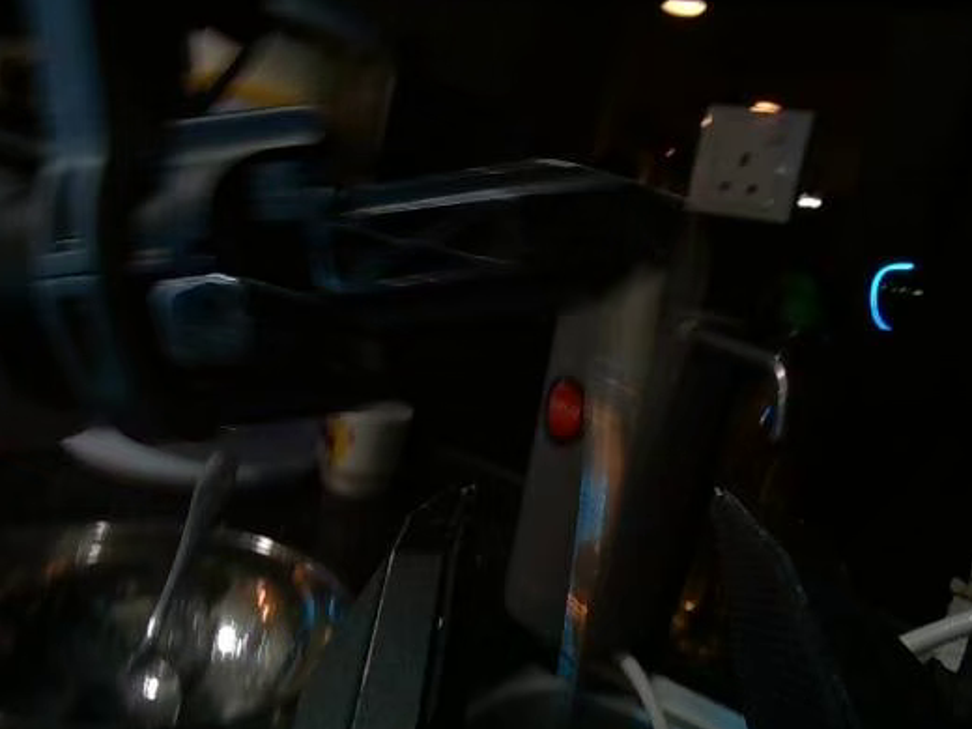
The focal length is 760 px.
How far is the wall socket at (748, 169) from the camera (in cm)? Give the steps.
Actual size: about 7.8 cm
Edge pixels: (740, 218), (758, 111)
Apparent size = sqrt((758 - 740)^2 + (218 - 111)^2) = 109 px
Depth = focal length * actual size / apparent size = 760 * 7.8 / 109 = 54.4 cm
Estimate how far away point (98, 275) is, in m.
0.125
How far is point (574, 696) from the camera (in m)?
0.504
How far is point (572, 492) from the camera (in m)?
0.493
